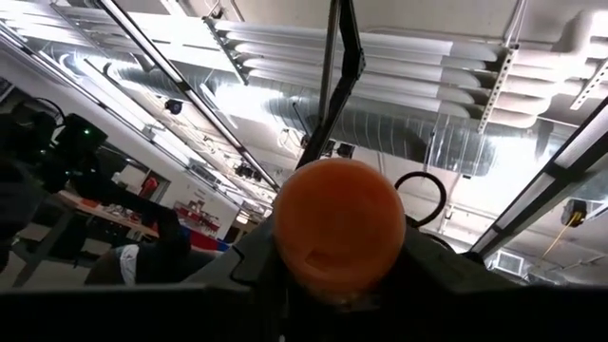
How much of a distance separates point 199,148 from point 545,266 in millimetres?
5541

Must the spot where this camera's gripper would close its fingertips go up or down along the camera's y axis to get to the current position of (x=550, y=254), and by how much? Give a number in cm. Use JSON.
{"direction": "down", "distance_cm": 108.9}

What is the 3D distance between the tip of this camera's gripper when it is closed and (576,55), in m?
2.063

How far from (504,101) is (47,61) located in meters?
5.502

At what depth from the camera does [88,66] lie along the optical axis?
4.187m

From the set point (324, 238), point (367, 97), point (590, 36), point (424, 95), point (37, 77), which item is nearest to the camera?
point (324, 238)

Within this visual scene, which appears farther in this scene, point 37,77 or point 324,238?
point 37,77

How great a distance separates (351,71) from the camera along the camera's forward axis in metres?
0.812

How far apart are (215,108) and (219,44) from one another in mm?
1155

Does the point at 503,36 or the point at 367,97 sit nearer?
the point at 503,36

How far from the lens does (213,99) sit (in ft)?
11.021

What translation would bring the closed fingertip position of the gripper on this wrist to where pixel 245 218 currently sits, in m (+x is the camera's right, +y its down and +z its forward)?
(-1.097, 0.945, 5.813)

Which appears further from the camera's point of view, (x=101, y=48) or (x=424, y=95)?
(x=101, y=48)

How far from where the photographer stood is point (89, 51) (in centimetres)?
394.5

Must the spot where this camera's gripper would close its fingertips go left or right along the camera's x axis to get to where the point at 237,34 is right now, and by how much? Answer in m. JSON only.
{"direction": "left", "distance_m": 0.537}

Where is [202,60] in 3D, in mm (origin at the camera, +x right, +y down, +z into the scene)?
(-994, -1083, 3077)

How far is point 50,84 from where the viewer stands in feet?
14.857

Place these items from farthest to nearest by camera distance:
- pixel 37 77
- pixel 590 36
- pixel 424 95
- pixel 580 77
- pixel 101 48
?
pixel 37 77 > pixel 101 48 > pixel 424 95 > pixel 580 77 > pixel 590 36

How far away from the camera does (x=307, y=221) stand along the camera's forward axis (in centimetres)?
7.6

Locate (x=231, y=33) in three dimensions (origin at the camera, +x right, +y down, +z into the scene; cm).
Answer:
(-58.7, -111.7, 254.7)

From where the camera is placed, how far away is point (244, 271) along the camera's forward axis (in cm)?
6.3

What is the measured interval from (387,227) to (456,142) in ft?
8.396

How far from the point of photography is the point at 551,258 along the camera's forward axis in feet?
13.257

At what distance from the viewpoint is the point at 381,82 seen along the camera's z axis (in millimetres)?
2307

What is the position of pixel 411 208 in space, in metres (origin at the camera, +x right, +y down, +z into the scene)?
(1.485, 0.540, 4.179)

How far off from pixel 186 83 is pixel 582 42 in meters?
3.133

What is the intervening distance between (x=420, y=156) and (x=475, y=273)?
2.734 meters
